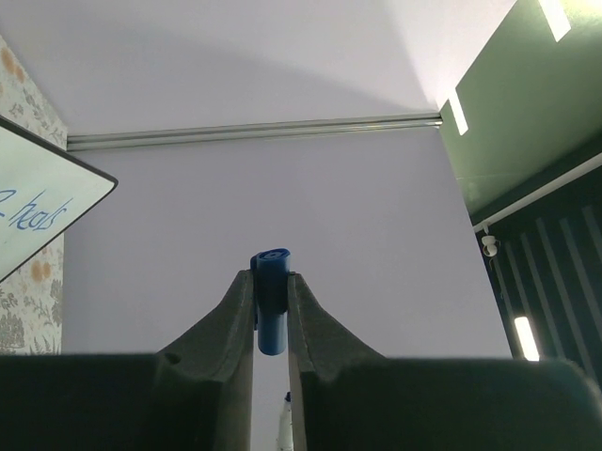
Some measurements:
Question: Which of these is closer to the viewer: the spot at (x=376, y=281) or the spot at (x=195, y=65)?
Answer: spot at (x=195, y=65)

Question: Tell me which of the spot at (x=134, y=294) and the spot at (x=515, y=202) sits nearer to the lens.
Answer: spot at (x=134, y=294)

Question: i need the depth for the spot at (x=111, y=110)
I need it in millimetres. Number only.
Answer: 860

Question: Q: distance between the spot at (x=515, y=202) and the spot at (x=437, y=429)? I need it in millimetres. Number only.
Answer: 2763

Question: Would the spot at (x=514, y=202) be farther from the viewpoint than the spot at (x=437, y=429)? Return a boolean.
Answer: true

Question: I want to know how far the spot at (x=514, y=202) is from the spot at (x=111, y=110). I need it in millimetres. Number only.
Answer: 2344

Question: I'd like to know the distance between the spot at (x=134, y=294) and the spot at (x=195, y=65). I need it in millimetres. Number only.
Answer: 491

